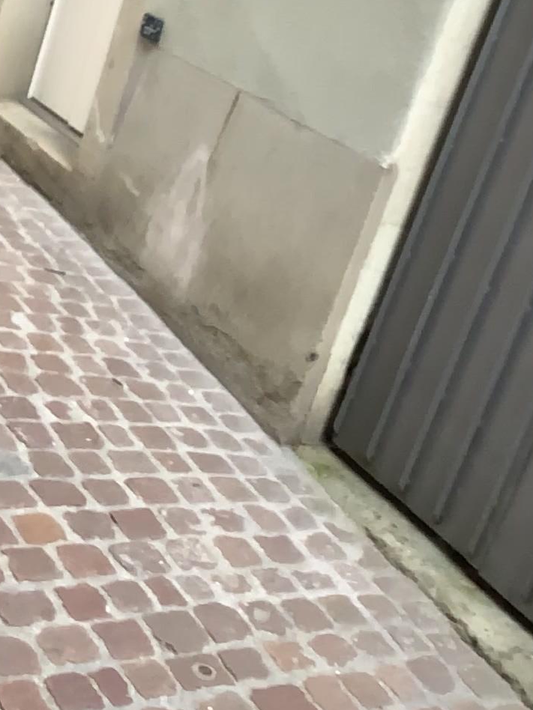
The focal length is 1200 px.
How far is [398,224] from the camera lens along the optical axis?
9.71 ft

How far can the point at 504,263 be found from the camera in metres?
2.72

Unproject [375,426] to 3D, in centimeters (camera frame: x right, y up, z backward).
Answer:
(27, -17, -299)

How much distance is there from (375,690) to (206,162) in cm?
170

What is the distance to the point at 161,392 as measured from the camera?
3161 millimetres

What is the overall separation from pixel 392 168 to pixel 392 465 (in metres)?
0.72

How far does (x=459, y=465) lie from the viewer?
2.77 m

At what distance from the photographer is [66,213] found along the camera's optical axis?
4.15 m

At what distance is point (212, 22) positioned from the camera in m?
3.49

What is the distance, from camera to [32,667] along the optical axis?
78.2 inches

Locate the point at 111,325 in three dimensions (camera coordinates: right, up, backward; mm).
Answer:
(-441, 86, -3424)

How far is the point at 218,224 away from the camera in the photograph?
3.41 m

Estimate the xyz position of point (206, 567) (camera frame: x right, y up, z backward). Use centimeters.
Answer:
(-12, -42, -246)

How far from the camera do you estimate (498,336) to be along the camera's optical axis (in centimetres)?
271
